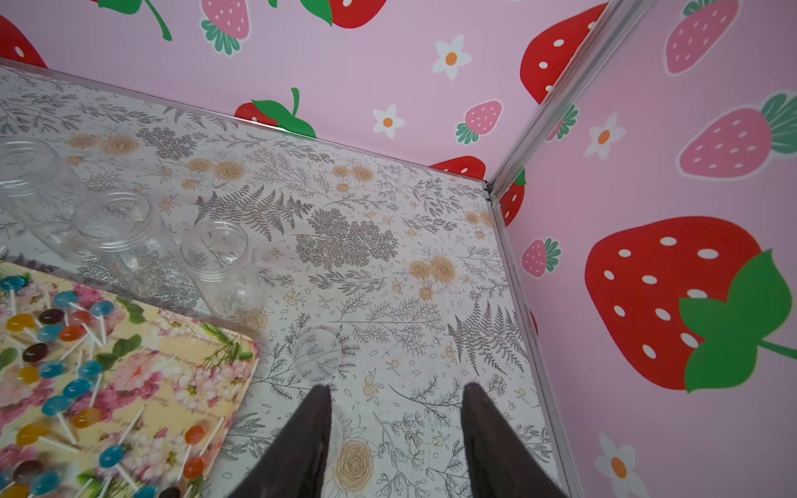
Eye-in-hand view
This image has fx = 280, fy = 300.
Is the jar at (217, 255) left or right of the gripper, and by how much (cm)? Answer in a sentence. The left-right offset of the jar at (217, 255) with respect to the end effector is 15.5 centimeters to the left.
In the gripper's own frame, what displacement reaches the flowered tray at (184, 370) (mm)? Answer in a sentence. Move the gripper 214 millimeters to the left, 145 millimeters down and 134 millimeters forward.
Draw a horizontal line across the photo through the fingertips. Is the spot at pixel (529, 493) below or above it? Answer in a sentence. In the photo, the spot at pixel (529, 493) is below the fingertips.
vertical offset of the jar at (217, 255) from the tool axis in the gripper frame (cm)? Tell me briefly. Move the gripper 2.8 centimeters down.
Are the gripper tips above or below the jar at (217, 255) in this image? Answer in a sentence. The gripper tips appear below the jar at (217, 255) in the image.
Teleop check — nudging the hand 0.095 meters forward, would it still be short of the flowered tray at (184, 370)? Yes.
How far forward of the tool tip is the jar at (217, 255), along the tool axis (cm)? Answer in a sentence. Ignoring sideways offset, the jar at (217, 255) is ahead of the fingertips along the tool axis by 14.9 centimeters.
